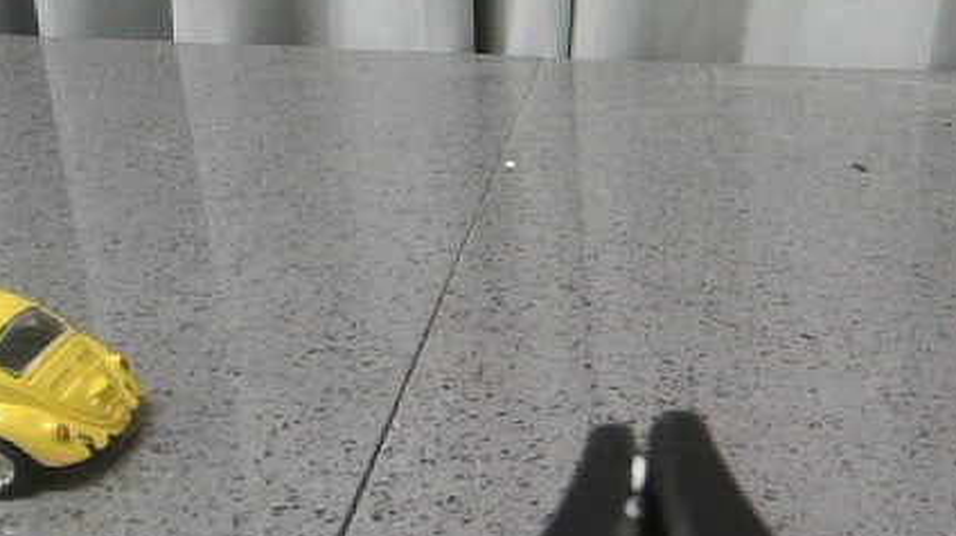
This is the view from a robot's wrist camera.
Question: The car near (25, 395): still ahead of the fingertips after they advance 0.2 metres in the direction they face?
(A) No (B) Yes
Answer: A

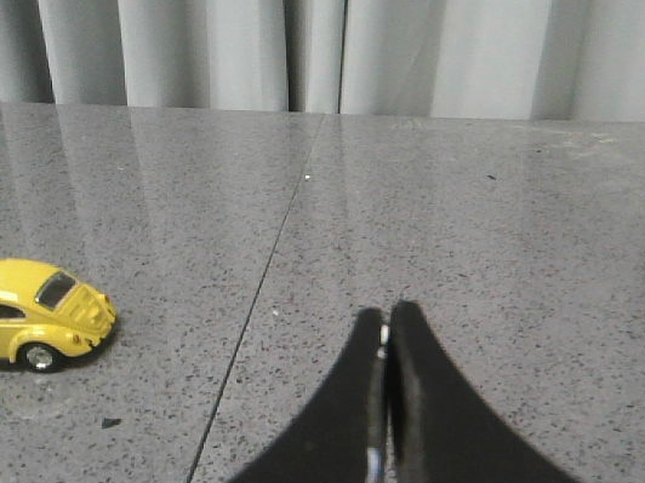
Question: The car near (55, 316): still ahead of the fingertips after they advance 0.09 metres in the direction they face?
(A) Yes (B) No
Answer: A

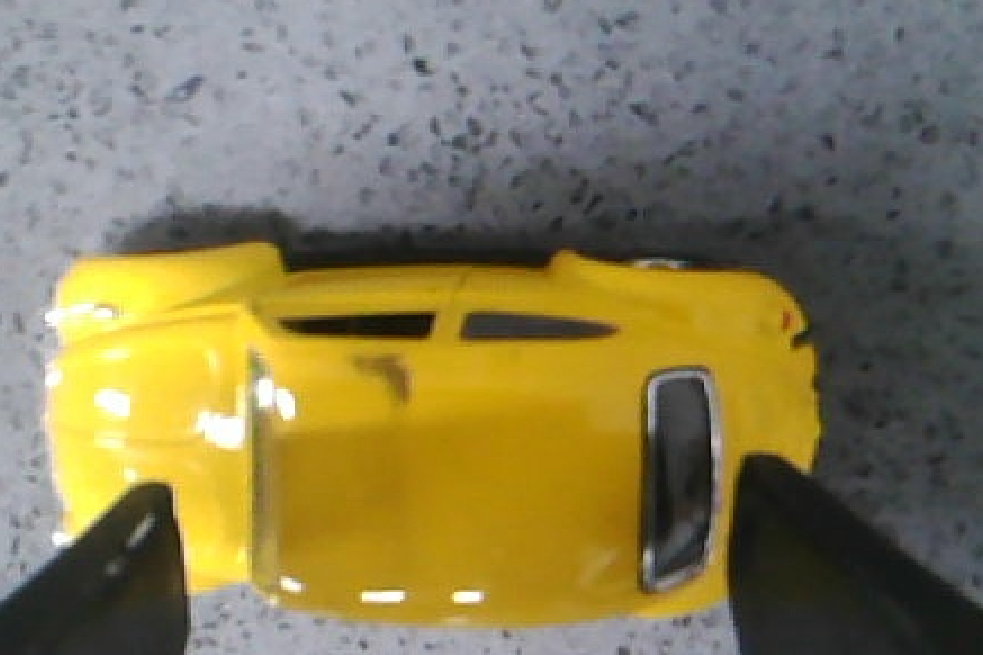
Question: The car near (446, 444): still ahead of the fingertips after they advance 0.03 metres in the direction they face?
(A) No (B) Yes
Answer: A

